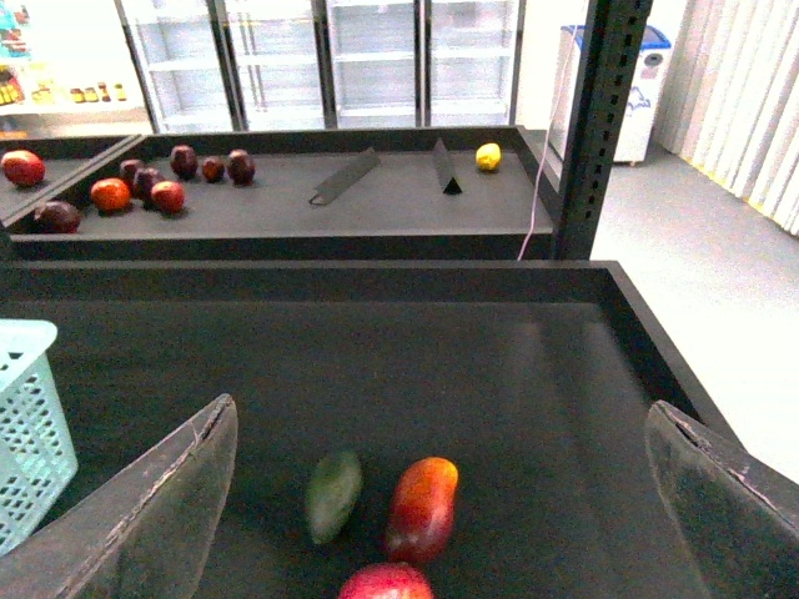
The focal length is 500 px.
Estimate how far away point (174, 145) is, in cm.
154.8
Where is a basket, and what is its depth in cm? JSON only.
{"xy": [38, 454], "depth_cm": 52.5}
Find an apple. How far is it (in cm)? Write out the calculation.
Pixel: (23, 167)
Edge pixels: (22, 150), (22, 186)
Apparent size = 186 - 150 = 36 px
True size ~ 9.9 cm
Distance = focal length * true size / apparent size = 500 * 9.9 / 36 = 137.5 cm
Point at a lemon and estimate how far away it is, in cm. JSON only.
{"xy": [490, 155], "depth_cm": 136.9}
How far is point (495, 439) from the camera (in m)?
0.60
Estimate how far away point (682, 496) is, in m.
0.09
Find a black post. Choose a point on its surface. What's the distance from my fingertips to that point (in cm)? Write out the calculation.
Where the fingertips would meet: pixel (438, 417), depth ~ 10.0 cm
Black post: pixel (617, 21), depth ~ 64.0 cm
Ahead = object depth - fingertip depth = 64.0 - 10.0 = 54.0 cm
Right of the fingertips ~ 27.5 cm
Down from the fingertips ~ -39.2 cm
Distance = sqrt(ahead**2 + right**2 + down**2) = sqrt(54.0**2 + 27.5**2 + (-39.2)**2) = 72.2 cm
